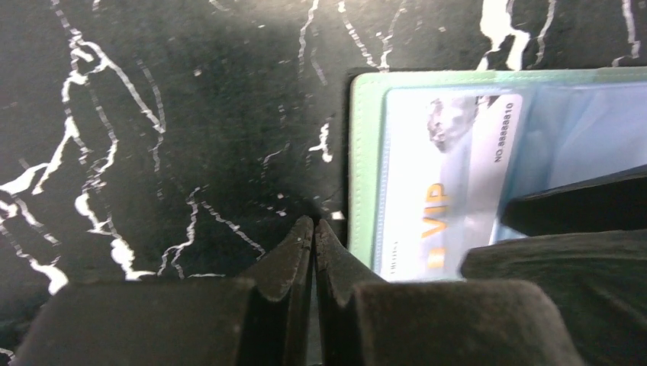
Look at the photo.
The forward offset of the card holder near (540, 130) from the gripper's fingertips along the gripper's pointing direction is 2.4 centimetres.
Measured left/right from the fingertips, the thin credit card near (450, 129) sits 5.6 centimetres right.
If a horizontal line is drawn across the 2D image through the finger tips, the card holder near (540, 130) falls above it.
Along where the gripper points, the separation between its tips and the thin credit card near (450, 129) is 2.1 centimetres.
